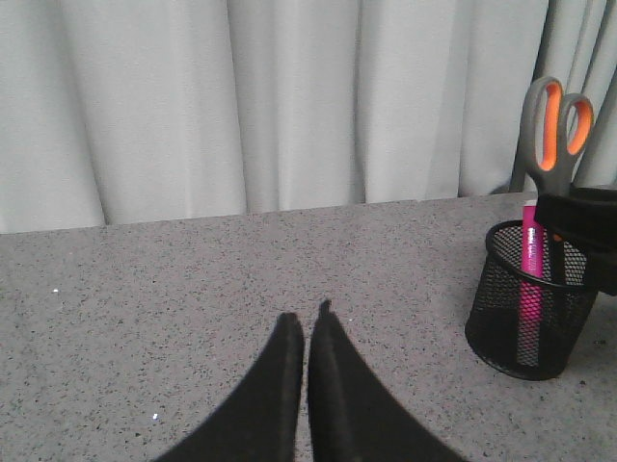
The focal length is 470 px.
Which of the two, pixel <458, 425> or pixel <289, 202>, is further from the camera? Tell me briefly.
Pixel <289, 202> is farther.
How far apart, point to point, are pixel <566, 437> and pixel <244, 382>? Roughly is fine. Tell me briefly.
roughly 34 cm
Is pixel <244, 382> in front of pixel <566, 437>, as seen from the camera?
yes
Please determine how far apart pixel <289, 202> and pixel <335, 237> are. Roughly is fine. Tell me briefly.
About 8 cm, straight-line.
